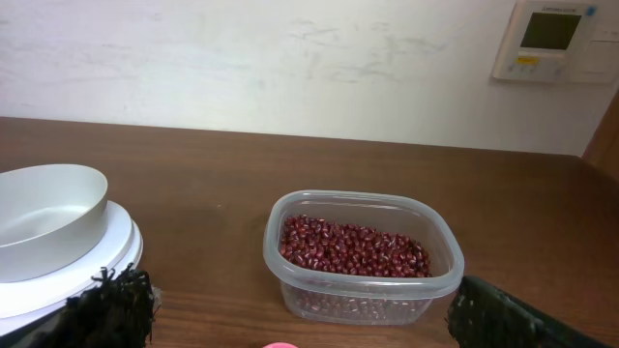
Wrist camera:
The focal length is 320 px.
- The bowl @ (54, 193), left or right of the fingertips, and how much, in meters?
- 0.253 m to the left
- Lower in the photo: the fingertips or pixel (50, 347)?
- pixel (50, 347)
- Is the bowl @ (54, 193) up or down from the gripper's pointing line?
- down
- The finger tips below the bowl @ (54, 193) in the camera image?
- yes
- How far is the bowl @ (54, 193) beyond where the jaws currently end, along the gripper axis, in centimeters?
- ~20.0 cm
